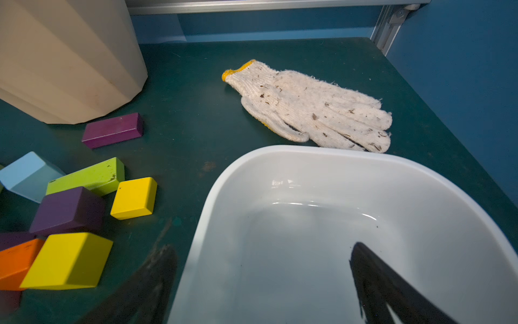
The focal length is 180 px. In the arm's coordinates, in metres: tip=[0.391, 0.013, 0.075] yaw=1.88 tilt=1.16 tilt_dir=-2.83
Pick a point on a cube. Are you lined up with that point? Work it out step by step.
Cube: at (66, 209)
Going straight down, the gripper lands at: (259, 275)
Offset right in the image: about -0.153 m
Offset up in the image: about 0.036 m
Image right, in the arm's axes = (cos(yaw), sin(yaw)) = (cos(1.88), sin(1.88)) = (-0.304, 0.953)
Image up, in the arm's axes = (-sin(yaw), cos(yaw)) = (-0.953, -0.304)
Move = offset right * image right + offset up * image up = -0.153 * (-0.304, 0.953) + 0.036 * (-0.953, -0.304) = (0.012, -0.157) m
Goal = tip + move = (0.391, 0.013) + (0.012, -0.157) = (0.403, -0.144) m
Distance to move = sqrt(0.012^2 + (-0.157)^2) = 0.157 m
Lined up (within 0.02 m)? 0.157 >= 0.02, so no
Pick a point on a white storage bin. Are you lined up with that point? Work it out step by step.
White storage bin: at (308, 162)
Going straight down, the gripper lands at: (259, 275)
Offset right in the image: about 0.037 m
Offset up in the image: about 0.063 m
Image right, in the arm's axes = (cos(yaw), sin(yaw)) = (cos(1.88), sin(1.88)) = (-0.304, 0.953)
Image up, in the arm's axes = (-sin(yaw), cos(yaw)) = (-0.953, -0.304)
Move = offset right * image right + offset up * image up = 0.037 * (-0.304, 0.953) + 0.063 * (-0.953, -0.304) = (-0.071, 0.016) m
Goal = tip + move = (0.391, 0.013) + (-0.071, 0.016) = (0.320, 0.029) m
Distance to move = sqrt((-0.071)^2 + 0.016^2) = 0.073 m
Lined up (within 0.02 m)? 0.073 >= 0.02, so no
